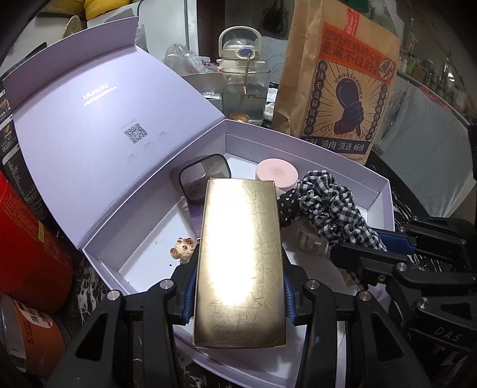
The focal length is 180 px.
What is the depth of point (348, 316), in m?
0.060
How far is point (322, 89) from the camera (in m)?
0.165
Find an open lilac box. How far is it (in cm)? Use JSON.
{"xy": [379, 191], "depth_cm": 17.2}
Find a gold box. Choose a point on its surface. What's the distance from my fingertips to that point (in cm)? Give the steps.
Where the fingertips would meet: at (237, 249), depth: about 13.1 cm
Gold box: at (241, 263), depth: about 8.9 cm
Forward = object depth - fingertip depth = 8.9 - 13.1 = -4.2 cm
Right of the fingertips: about 0.2 cm
Down from the fingertips: about -0.4 cm
Total distance = sqrt(forward^2 + right^2 + down^2) = sqrt((-4.2)^2 + 0.2^2 + (-0.4)^2) = 4.2 cm
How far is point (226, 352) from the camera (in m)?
0.109
